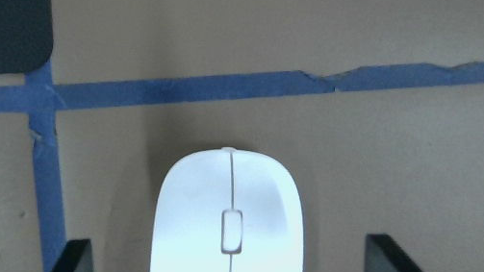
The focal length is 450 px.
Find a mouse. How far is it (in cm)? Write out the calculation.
Position in the image: (227, 254)
Edge pixels: (153, 231), (302, 231)
Span in the image = 302 - 153 = 149 px
True span ~ 5.6 cm
Depth = focal length * true span / span in the image = 450 * 5.6 / 149 = 16.9 cm
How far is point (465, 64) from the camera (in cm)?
18.5
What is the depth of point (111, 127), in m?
0.173
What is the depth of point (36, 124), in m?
0.170
